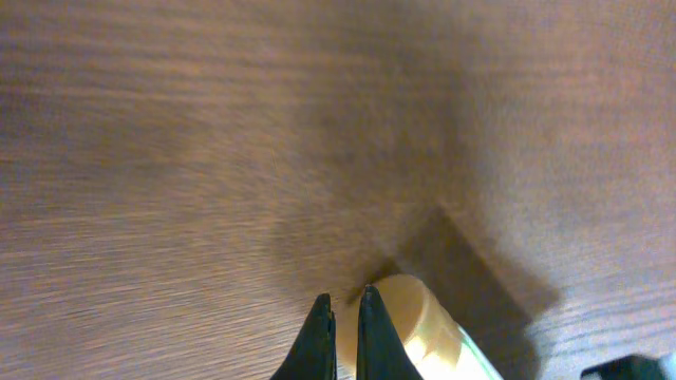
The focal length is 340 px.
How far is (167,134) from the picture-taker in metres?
0.143

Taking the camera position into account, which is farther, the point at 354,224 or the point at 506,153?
the point at 506,153

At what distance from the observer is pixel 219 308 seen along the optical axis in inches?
5.96

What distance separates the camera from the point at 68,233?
0.437 ft

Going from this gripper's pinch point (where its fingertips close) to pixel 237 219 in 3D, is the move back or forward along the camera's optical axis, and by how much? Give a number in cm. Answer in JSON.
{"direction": "forward", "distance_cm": 5.8}

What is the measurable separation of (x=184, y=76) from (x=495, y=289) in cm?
19.7

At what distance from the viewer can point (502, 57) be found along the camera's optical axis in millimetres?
196

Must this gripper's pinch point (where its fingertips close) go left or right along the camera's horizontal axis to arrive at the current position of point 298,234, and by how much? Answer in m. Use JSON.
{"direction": "left", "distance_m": 0.018}

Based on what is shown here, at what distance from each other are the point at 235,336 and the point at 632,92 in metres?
0.288

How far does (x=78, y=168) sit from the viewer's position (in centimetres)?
13.4

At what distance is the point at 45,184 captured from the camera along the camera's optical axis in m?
0.131

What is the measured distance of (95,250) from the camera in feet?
0.447

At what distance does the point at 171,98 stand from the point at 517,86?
0.185 m

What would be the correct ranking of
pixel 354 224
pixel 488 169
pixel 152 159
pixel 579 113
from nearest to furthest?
pixel 152 159 < pixel 354 224 < pixel 488 169 < pixel 579 113

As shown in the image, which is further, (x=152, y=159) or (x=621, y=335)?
(x=621, y=335)

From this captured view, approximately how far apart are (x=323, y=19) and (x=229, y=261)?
121 millimetres

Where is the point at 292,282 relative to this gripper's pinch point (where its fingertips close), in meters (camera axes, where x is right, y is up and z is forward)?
(-0.021, -0.010, 0.066)

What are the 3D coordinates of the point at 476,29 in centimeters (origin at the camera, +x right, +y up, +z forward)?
(7.7, 9.0, 19.0)

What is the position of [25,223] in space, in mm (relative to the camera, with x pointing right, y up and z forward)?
(-119, -12, 129)

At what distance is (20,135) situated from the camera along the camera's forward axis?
0.128 m

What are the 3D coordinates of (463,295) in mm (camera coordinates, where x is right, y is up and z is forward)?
(69, -59, 191)

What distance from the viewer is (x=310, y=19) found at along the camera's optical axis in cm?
16.1

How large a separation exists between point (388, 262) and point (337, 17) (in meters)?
0.124

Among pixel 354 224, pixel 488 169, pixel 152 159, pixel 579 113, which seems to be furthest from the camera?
pixel 579 113

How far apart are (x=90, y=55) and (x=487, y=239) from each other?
20.9 centimetres

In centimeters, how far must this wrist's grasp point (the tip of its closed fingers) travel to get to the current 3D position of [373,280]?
8.2

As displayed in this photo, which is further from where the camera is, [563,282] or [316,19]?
[563,282]
